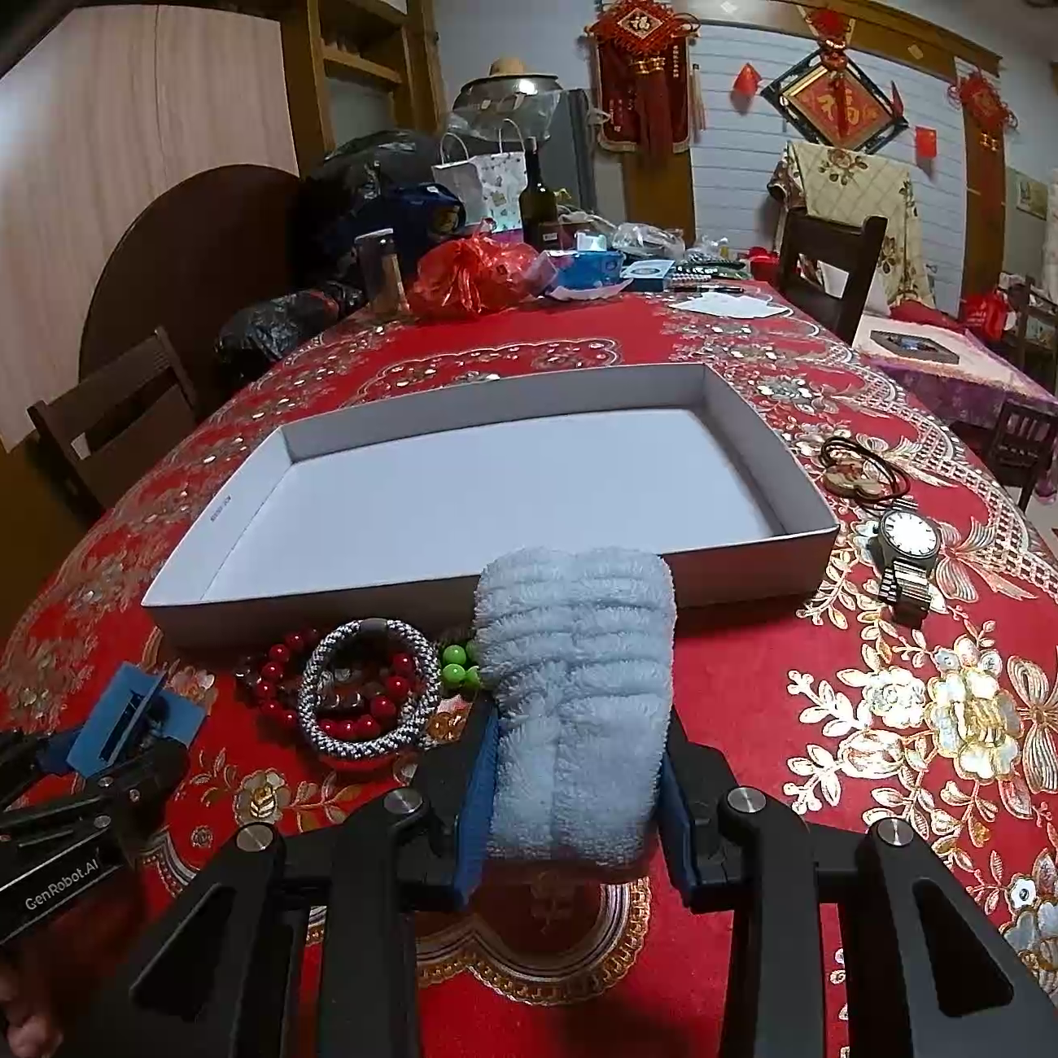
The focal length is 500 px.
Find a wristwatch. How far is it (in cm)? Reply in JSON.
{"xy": [908, 538], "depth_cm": 20.5}
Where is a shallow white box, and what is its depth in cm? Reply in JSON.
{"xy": [379, 509], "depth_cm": 29.0}
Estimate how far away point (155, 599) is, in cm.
20.9
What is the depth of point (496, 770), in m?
0.100
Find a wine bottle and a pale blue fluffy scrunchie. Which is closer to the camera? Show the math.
Wine bottle: at (538, 203), depth ≈ 80.6 cm
Pale blue fluffy scrunchie: at (574, 633), depth ≈ 11.2 cm
Depths: 11.2 < 80.6
Closer: pale blue fluffy scrunchie
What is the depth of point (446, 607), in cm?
19.1
